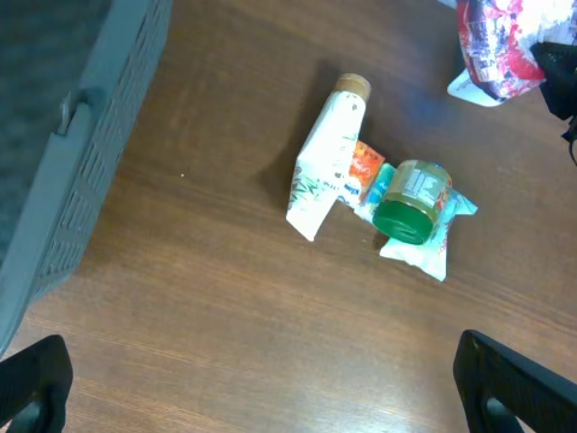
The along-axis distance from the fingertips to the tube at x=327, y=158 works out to 0.386 m.
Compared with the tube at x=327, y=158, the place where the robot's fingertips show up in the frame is lower.
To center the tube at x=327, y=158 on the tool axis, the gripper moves 0.074 m to the right and 0.072 m down.
